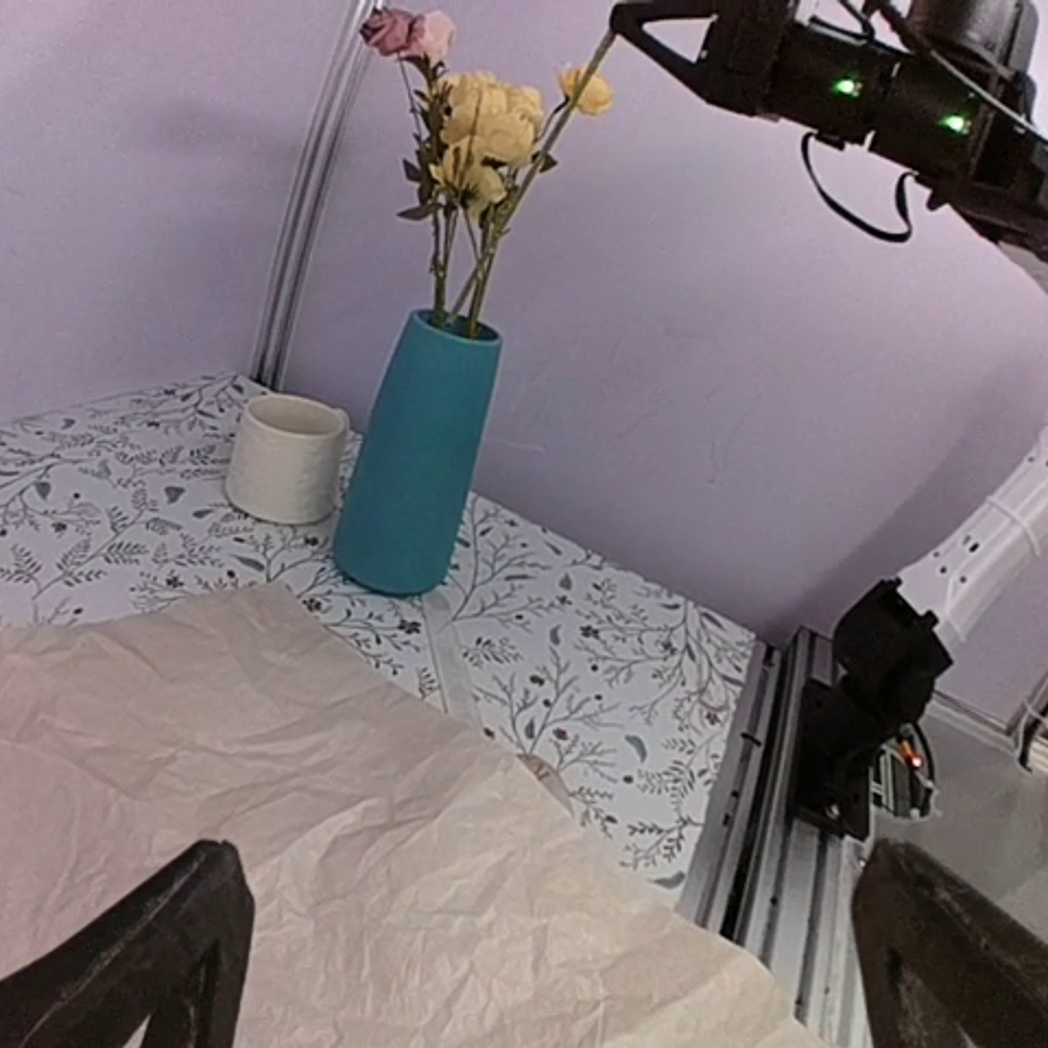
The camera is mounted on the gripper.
[request] Could the gripper sweep through the whole left half of the photo and hit the mug?
[reply] Yes.
[request] Scanning this image left to right, as in English, would you reach the paper at 40,765 before or after the centre?
[reply] Before.
